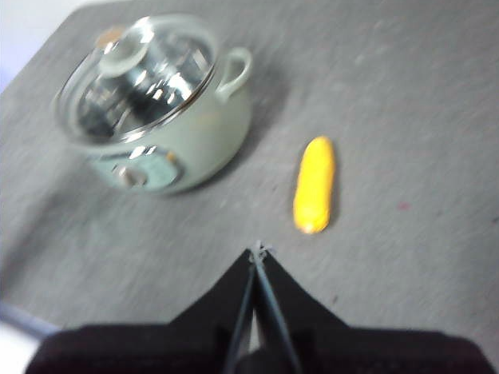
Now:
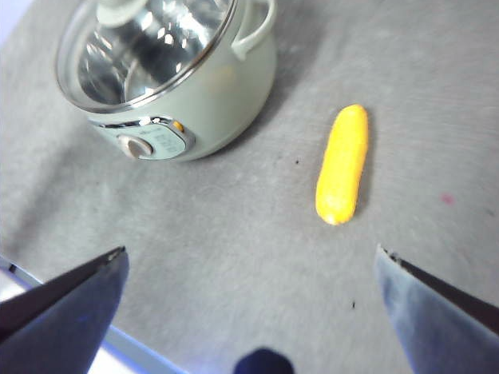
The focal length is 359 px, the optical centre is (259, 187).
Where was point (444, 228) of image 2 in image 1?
[403, 229]
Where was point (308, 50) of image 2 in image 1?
[278, 101]
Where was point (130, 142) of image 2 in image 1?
[125, 172]
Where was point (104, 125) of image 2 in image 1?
[100, 158]
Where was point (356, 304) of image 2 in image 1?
[337, 298]
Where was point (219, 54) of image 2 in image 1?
[209, 95]
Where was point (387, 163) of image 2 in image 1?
[351, 182]
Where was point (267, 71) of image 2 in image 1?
[246, 114]
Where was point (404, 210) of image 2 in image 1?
[369, 218]
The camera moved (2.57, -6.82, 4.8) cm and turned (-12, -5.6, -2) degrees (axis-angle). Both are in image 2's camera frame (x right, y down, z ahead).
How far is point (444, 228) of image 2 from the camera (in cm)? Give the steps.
Same point in image 1: (403, 229)
Lens distortion: small
Without the rotation = (403, 229) rotated by (12, 5.6, 2) degrees = (445, 160)
Shift in y = 160 - 228 = -68 px
Pixels from centre = 160 - 187 = -27 px
Depth = (focal length × move down - pixels from centre × move ahead) / shift = (359 × (-6.82) - (-27) × 4.8) / (-68) = (-2448.38 - (-129.6)) / (-68) = -2318.78 / (-68) = 34.1 cm
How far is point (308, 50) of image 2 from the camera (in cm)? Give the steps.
Same point in image 1: (278, 101)
Lens distortion: small
Without the rotation = (278, 101) rotated by (12, 5.6, 2) degrees = (321, 16)
Shift in y = 16 - 50 = -34 px
Pixels from centre = 16 - 187 = -171 px
Depth = (focal length × move down - pixels from centre × move ahead) / shift = (359 × (-6.82) - (-171) × 4.8) / (-34) = (-2448.38 - (-820.8)) / (-34) = -1627.58 / (-34) = 47.9 cm
